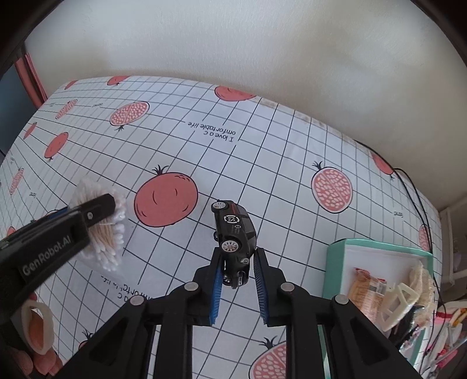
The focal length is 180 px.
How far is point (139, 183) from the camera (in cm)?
18.2
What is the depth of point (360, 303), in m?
0.13
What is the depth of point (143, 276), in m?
0.15
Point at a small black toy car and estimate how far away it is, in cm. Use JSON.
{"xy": [233, 227], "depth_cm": 11.4}
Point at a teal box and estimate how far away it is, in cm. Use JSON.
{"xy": [339, 262], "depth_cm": 14.5}
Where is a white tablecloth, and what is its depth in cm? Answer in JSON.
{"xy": [263, 163], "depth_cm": 20.7}
